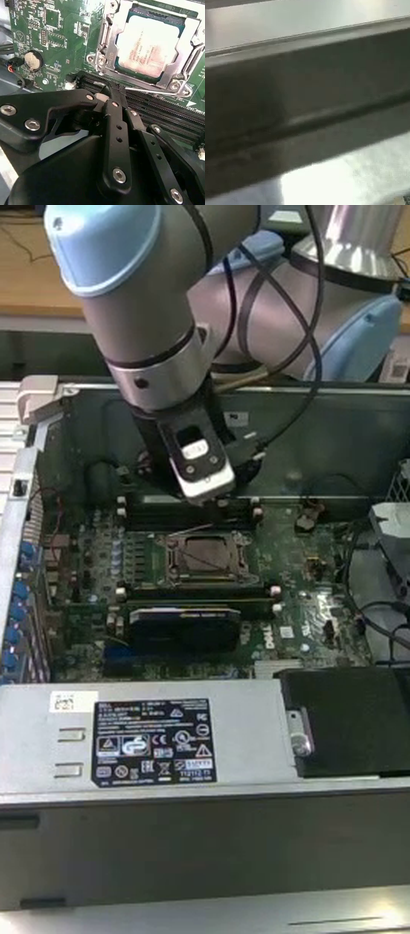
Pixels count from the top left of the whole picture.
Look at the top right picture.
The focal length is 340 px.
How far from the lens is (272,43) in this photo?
9.58 inches

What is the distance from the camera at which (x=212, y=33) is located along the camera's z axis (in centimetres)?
22.7

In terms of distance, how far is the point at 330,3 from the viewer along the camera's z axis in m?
0.277

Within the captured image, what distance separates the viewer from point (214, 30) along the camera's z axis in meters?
0.229

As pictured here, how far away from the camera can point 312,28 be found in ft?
0.859

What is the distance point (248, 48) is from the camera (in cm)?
23.4

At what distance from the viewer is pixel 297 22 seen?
0.258 metres

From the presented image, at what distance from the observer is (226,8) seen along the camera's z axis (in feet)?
0.782

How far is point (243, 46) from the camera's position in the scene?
233 mm
